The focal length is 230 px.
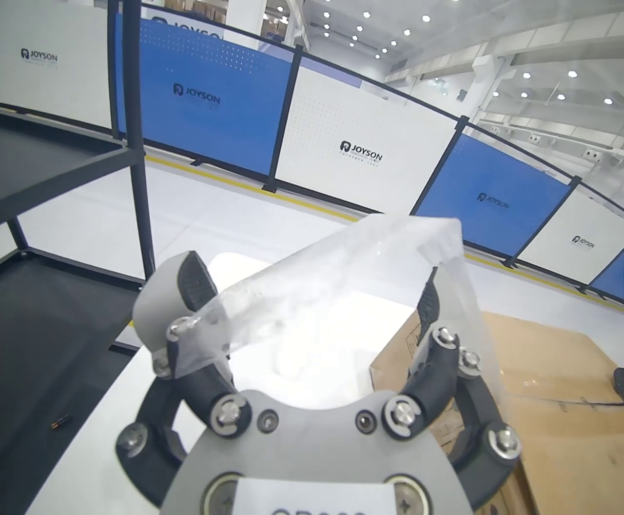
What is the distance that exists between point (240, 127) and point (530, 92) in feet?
20.44

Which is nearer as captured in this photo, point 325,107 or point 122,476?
point 122,476

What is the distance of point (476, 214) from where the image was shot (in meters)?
2.45

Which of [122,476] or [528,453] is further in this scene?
[122,476]

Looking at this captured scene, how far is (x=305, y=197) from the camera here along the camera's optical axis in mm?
2499

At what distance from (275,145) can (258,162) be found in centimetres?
23.6

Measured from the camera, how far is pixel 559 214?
91.47 inches

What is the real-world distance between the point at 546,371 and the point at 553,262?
3.60m

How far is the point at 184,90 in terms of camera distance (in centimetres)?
185.6

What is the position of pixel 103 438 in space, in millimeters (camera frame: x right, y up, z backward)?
(-212, -177, -208)

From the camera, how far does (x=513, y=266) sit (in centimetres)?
277.6

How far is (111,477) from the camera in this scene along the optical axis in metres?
0.19

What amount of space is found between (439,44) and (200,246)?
22.020 ft

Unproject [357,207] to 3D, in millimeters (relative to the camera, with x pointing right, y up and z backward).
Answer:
(418, 540, -2473)

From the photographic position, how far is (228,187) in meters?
2.15

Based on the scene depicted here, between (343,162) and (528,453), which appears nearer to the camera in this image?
(528,453)

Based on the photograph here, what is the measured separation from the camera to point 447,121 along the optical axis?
1970 mm

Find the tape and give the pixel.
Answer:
[330, 273]
